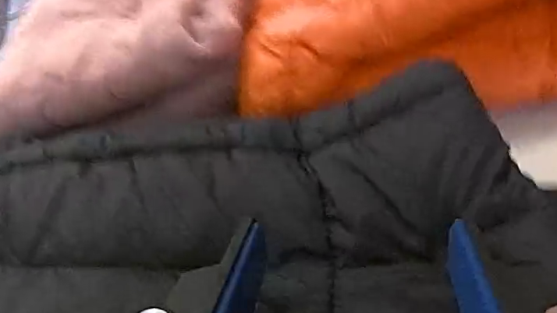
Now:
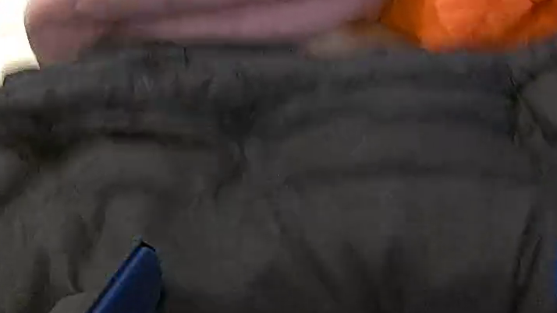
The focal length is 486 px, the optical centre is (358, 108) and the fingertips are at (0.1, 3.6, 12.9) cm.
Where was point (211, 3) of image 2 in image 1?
[82, 118]
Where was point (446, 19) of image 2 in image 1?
[257, 102]
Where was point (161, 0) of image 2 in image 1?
[43, 121]
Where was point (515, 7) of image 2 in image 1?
[314, 77]
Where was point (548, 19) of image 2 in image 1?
[358, 77]
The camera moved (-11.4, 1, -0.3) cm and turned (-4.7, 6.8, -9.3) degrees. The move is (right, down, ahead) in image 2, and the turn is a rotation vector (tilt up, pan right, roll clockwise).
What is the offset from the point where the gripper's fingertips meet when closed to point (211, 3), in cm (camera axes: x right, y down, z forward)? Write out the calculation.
Same point in image 1: (82, 118)
Lens distortion: too large to triangulate
Depth by eye ≈ 23.6 cm
Right of the camera ≈ -7.5 cm
Down from the camera ≈ -5.4 cm
Offset = (right, down, depth) - fingertips = (-7.5, -5.4, 23.6) - (0.1, 3.6, 12.9) = (-7.6, -9.0, 10.7) cm
If I closed now, would that point be between the fingertips? no
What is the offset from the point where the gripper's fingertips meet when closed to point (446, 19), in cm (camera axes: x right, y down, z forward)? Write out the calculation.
Same point in image 1: (257, 102)
Lens distortion: small
Without the rotation = (257, 102) rotated by (4.7, -6.8, 9.3) degrees = (200, 40)
Disparity in x = 200 - 446 = -246 px
Pixels from centre = 200 - 358 = -158 px
Depth = (focal length × move right - pixels from centre × move ahead) / disparity = (486 × (-11.4) - (-158) × (-0.3)) / (-246) = (-5540.4 - 47.4) / (-246) = -5587.8 / (-246) = 22.7 cm
Right of the camera ≈ 4.2 cm
Down from the camera ≈ -4.3 cm
Offset = (right, down, depth) - fingertips = (4.2, -4.3, 22.7) - (0.1, 3.6, 12.9) = (4.1, -7.9, 9.8) cm
If I closed now, would that point be between the fingertips? no
